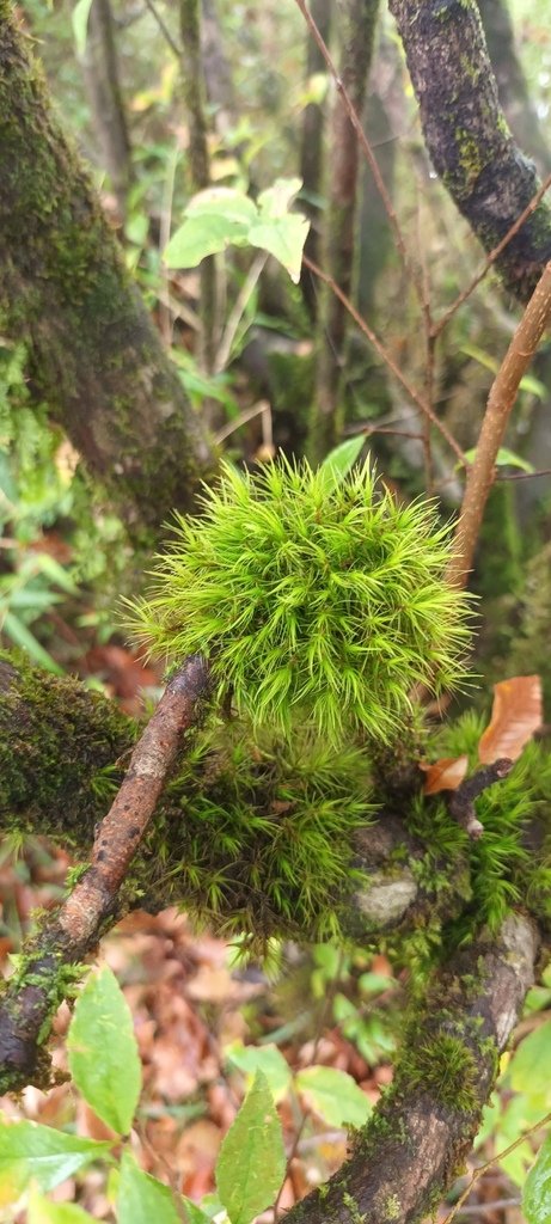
What's the camera's distance to the green moss clump at pixel (310, 600)? Roughly is fine.
25cm
How broad is the green moss clump at pixel (310, 600)? Roughly is fine.
9cm
